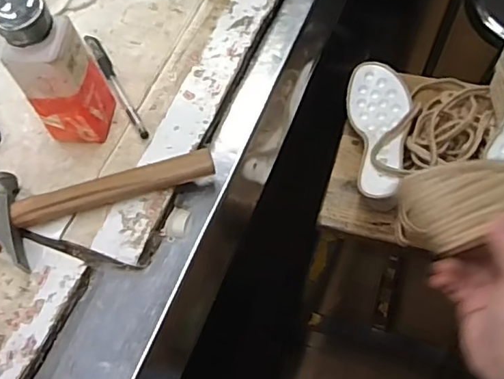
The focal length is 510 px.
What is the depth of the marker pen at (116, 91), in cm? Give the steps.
Edge pixels: (89, 35), (145, 139)
Actual size across the line of sight ~ 11.8 cm
Apparent size = sqrt((145 - 89)**2 + (139 - 35)**2) = 118 px
Distance from the camera = focal length * actual size / apparent size = 510 * 11.8 / 118 = 51.0 cm
